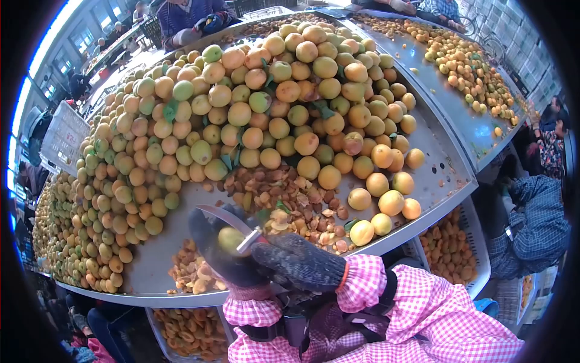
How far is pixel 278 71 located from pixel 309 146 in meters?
0.17

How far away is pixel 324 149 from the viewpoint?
0.39m

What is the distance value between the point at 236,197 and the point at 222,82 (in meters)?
0.27

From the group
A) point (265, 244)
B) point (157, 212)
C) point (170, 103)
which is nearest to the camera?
point (265, 244)

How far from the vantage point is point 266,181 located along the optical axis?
393 mm

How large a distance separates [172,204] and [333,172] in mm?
383

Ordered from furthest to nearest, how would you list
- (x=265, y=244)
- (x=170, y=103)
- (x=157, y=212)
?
(x=157, y=212) → (x=170, y=103) → (x=265, y=244)

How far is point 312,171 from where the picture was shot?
1.231 feet

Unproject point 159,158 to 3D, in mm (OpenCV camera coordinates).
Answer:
(-315, -47, 352)

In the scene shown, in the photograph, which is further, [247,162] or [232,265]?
[247,162]

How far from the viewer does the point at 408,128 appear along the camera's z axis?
1.356ft

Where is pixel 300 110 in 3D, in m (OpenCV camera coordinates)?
(0.015, -0.143, 0.371)

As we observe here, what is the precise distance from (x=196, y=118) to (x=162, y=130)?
110mm

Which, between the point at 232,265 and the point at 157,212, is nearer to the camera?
the point at 232,265

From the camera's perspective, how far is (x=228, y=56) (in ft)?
1.02

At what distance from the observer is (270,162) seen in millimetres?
391

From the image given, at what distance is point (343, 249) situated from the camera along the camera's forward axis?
337mm

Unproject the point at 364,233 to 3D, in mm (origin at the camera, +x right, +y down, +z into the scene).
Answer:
(130, 100, 314)

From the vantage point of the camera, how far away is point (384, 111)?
0.39m

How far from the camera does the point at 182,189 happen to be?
41.7 centimetres

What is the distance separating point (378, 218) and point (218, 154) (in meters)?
0.38

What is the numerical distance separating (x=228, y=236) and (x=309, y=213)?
186mm

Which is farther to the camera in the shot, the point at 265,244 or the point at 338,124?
the point at 338,124
